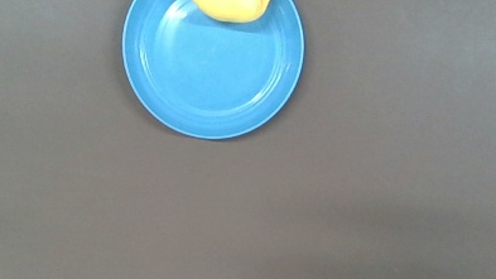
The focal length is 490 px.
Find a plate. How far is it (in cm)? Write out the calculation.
Pixel: (215, 78)
Opposite edges: (123, 46), (303, 46)
Size in pixels = 303 - 123 = 180 px
Actual size ≈ 20.0 cm
Depth = focal length * actual size / size in pixels = 490 * 20.0 / 180 = 54.4 cm
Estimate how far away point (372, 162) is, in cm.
59.0
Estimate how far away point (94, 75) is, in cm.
56.5
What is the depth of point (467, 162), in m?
0.591
